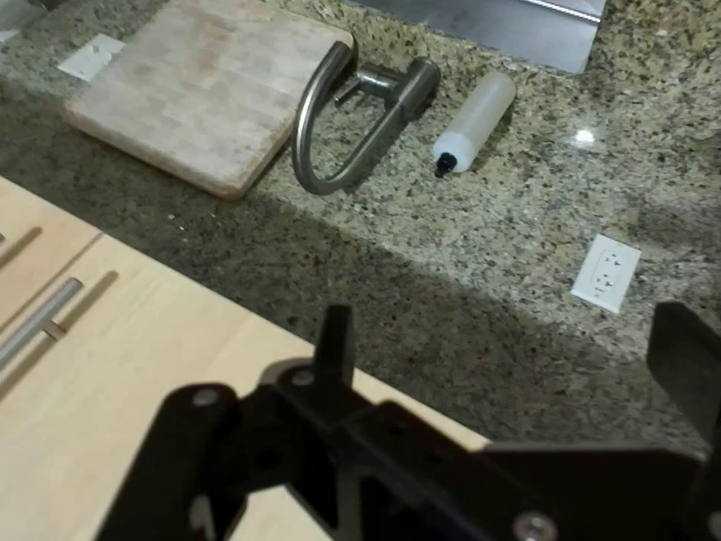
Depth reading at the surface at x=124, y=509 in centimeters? It's roughly 8.3 cm from the lens.
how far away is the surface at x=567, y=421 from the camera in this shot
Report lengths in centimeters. The depth is 67.3 cm.
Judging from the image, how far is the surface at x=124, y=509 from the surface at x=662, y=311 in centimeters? Looks like 13.6 cm.
